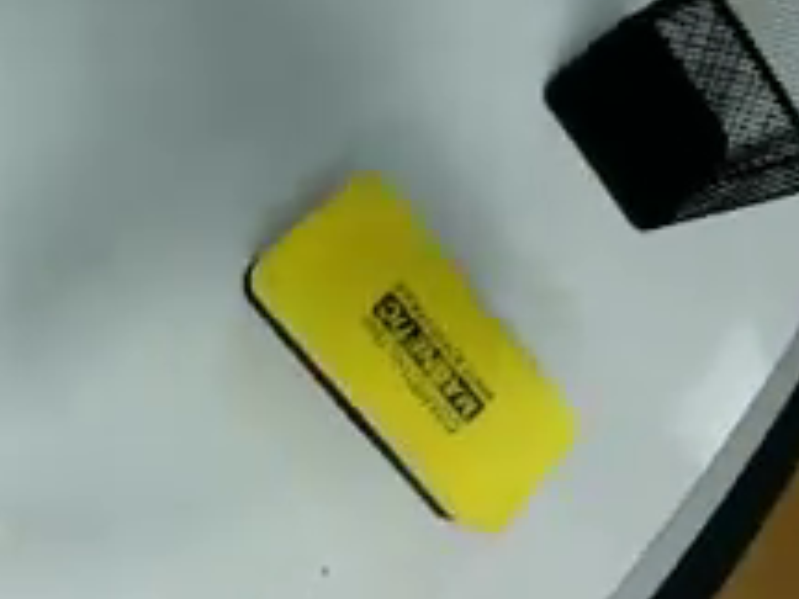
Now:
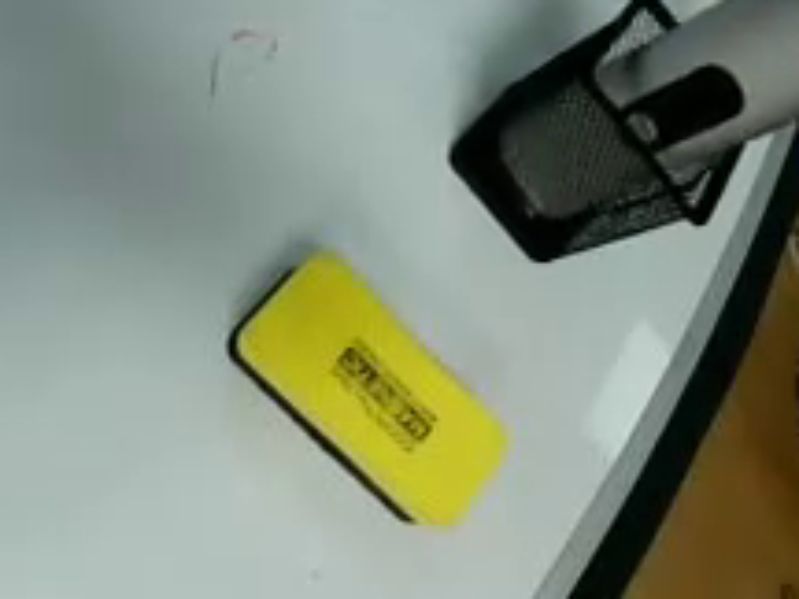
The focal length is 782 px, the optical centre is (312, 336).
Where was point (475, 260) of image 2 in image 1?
[564, 219]
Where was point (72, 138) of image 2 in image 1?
[91, 34]
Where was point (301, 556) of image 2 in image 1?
[314, 545]
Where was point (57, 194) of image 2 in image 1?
[66, 95]
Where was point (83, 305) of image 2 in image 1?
[82, 223]
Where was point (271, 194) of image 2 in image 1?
[322, 112]
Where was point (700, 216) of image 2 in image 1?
out of view
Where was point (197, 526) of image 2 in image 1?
[192, 496]
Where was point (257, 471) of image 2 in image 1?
[271, 438]
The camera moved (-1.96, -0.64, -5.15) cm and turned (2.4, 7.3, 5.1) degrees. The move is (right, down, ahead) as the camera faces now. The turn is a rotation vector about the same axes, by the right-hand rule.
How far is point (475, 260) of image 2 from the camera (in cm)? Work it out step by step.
Match in image 1: (564, 219)
Lens distortion: too large to triangulate
Depth by eye ≈ 34.3 cm
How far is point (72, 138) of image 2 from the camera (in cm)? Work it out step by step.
Match in image 1: (91, 34)
Lens distortion: too large to triangulate
Depth by eye ≈ 27.9 cm
